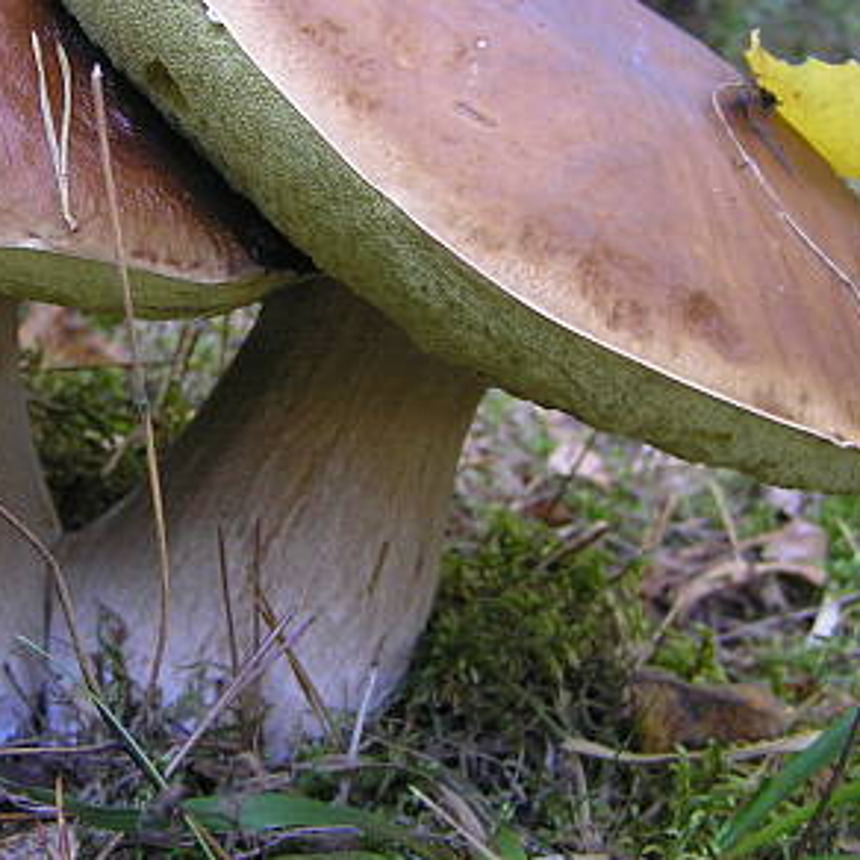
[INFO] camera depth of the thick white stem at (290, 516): 33.9 centimeters
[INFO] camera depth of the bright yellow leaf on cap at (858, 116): 29.5 centimeters
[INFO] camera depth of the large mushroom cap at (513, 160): 25.1 centimeters
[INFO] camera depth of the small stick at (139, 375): 27.0 centimeters
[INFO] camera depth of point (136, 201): 27.7 centimeters
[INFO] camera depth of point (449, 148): 24.9 centimeters
